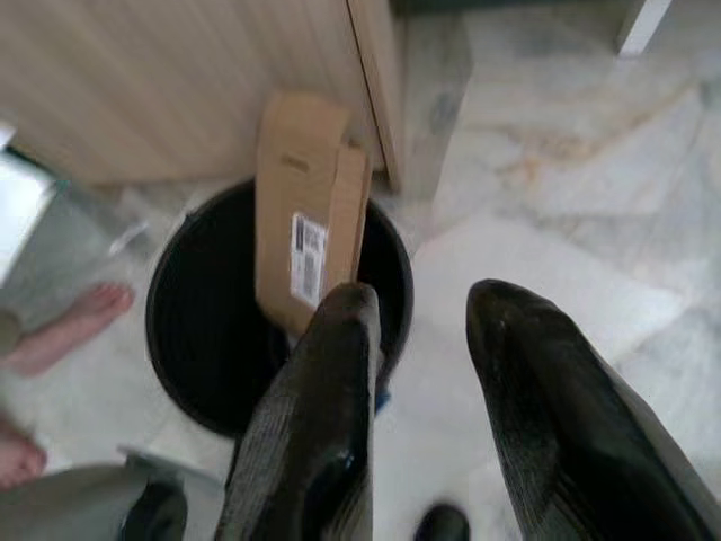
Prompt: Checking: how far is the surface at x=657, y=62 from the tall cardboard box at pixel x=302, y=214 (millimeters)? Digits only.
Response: 702

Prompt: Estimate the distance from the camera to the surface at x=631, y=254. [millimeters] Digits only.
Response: 693

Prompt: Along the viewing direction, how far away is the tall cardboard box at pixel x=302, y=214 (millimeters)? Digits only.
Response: 457

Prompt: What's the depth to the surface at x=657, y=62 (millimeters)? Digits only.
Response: 767

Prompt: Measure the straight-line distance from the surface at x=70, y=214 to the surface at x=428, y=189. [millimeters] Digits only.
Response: 697

